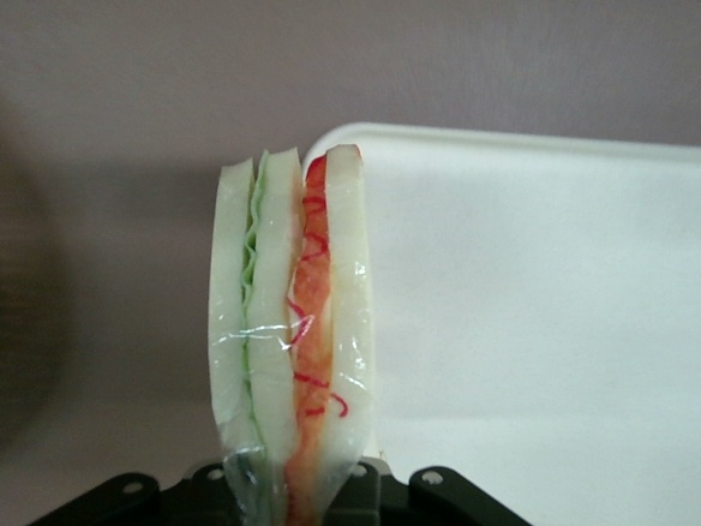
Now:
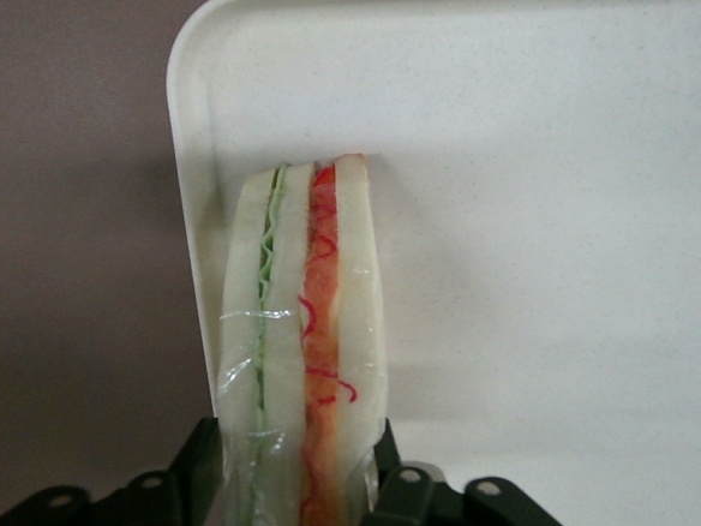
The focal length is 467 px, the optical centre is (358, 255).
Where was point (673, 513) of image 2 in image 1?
[609, 497]
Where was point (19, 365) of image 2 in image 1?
[138, 363]
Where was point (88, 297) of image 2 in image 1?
[205, 316]
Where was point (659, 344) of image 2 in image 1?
[607, 377]
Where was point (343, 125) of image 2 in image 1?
[415, 215]
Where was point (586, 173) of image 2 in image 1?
[569, 262]
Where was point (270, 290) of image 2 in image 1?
moved
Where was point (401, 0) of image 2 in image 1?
[463, 142]
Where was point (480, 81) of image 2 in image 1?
[508, 197]
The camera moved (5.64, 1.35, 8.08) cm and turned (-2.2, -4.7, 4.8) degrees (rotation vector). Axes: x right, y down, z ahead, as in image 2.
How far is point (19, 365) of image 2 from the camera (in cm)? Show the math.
Same point in image 1: (138, 363)
Lens distortion: small
Without the rotation = (138, 363) rotated by (2.2, 4.7, -4.8) degrees = (193, 357)
Disparity in x = 193 - 19 = 174 px
Pixels from centre = 193 - 358 = -165 px
Depth = (focal length × move right - pixels from centre × move ahead) / disparity = (467 × 5.64 - (-165) × 8.08) / 174 = (2633.88 - (-1333.2)) / 174 = 3967.08 / 174 = 22.8 cm
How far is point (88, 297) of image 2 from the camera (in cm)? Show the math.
Same point in image 1: (205, 316)
Lens distortion: small
Without the rotation = (205, 316) rotated by (2.2, 4.7, -4.8) degrees = (252, 307)
Disparity in x = 252 - 88 = 164 px
Pixels from centre = 252 - 358 = -106 px
Depth = (focal length × move right - pixels from centre × move ahead) / disparity = (467 × 5.64 - (-106) × 8.08) / 164 = (2633.88 - (-856.48)) / 164 = 3490.36 / 164 = 21.3 cm
